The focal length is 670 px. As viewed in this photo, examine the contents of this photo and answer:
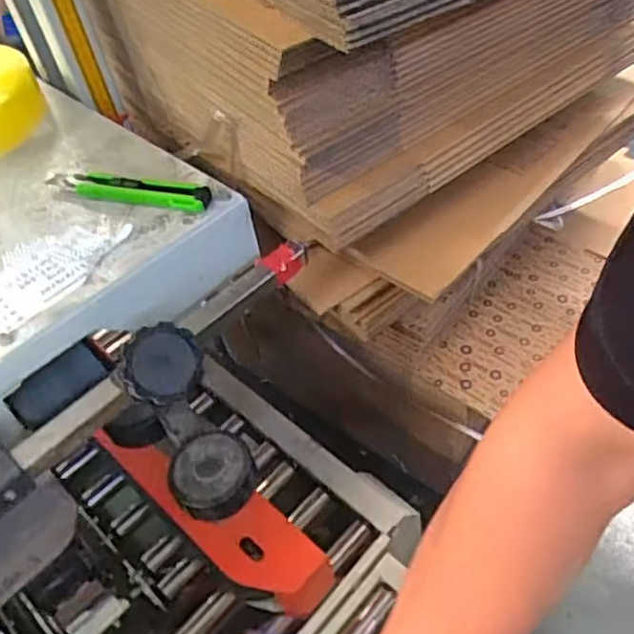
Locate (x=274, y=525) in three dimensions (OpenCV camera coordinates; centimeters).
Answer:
(-4.6, 24.7, 82.6)

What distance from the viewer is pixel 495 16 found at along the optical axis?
0.684m

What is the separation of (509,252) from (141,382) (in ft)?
2.149

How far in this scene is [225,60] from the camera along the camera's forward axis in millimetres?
621

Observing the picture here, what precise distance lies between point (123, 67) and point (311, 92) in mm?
391

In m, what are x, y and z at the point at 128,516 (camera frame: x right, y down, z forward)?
(-0.251, 0.270, 0.961)

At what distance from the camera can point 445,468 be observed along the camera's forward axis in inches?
46.02

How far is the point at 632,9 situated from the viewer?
0.836 meters

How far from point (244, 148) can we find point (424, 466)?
724 mm

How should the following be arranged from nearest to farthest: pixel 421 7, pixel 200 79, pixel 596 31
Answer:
pixel 421 7 < pixel 200 79 < pixel 596 31

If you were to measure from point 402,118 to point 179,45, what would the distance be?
239 millimetres

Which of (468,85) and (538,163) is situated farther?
(538,163)

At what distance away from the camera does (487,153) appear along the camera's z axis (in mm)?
764

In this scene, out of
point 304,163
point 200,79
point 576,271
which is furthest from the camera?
point 576,271

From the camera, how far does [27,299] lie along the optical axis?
0.593 m

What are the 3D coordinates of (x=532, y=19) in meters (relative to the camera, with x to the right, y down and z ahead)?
(0.246, -0.338, 0.729)

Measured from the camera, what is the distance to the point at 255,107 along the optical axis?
625 mm

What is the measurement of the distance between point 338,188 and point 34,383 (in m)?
0.333

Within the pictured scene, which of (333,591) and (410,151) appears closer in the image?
(410,151)

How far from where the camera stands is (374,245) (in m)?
0.734

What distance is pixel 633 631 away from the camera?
122.7 centimetres

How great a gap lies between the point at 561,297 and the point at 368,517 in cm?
41.5

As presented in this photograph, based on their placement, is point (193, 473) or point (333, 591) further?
point (333, 591)
